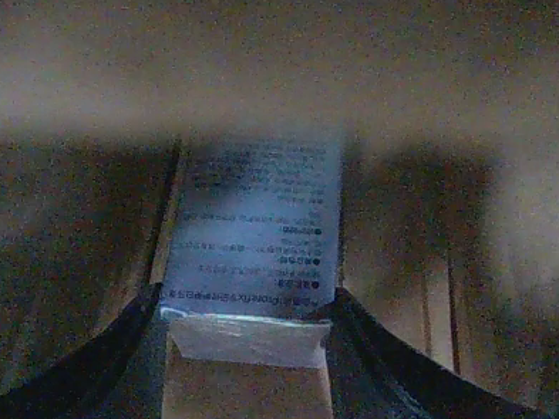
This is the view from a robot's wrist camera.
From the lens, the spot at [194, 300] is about 12.7 centimetres away.
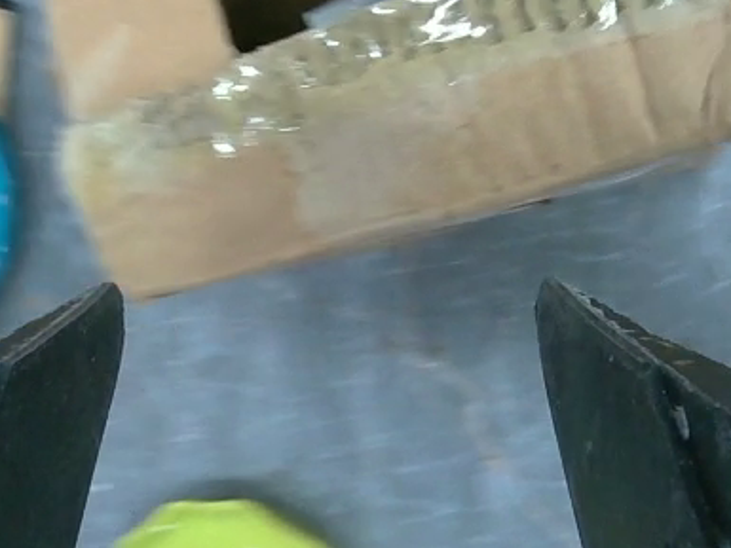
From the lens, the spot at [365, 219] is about 18.0 centimetres away.
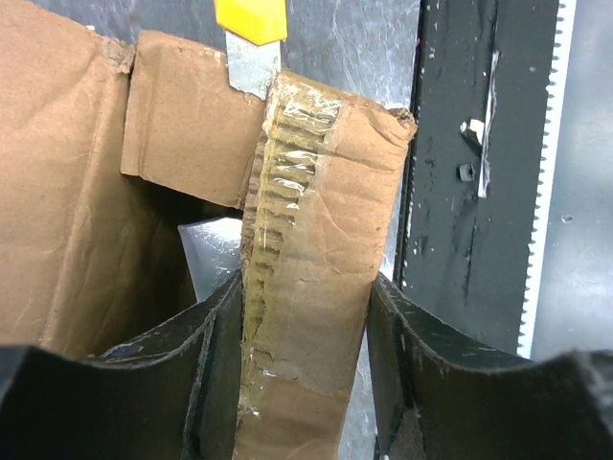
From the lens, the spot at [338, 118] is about 12.1 centimetres away.
